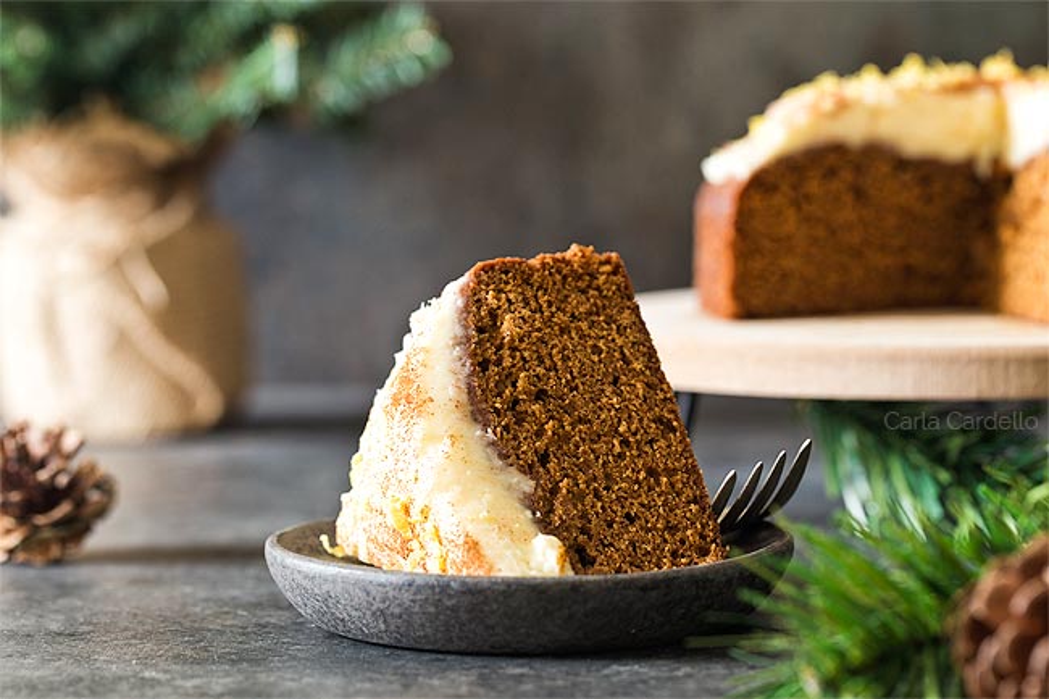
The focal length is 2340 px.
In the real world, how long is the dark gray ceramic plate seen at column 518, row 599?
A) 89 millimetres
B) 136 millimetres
B
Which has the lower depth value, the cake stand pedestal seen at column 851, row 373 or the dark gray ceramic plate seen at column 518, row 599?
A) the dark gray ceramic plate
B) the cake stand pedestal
A
